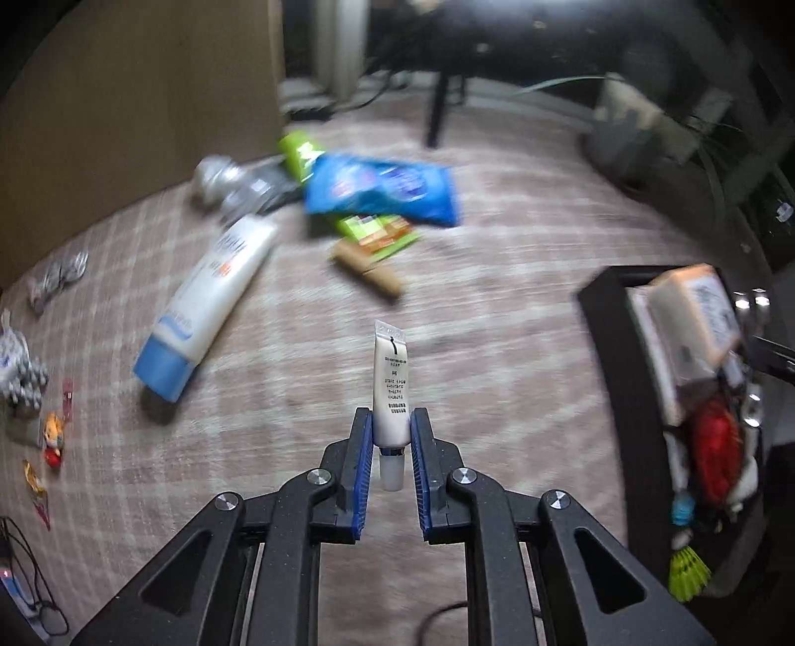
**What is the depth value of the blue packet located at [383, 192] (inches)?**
8.7 in

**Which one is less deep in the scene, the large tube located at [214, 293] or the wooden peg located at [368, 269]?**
the large tube

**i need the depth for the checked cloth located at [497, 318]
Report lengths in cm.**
21.8 cm

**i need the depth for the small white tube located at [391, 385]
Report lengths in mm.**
126 mm

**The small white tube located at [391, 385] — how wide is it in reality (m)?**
0.015 m

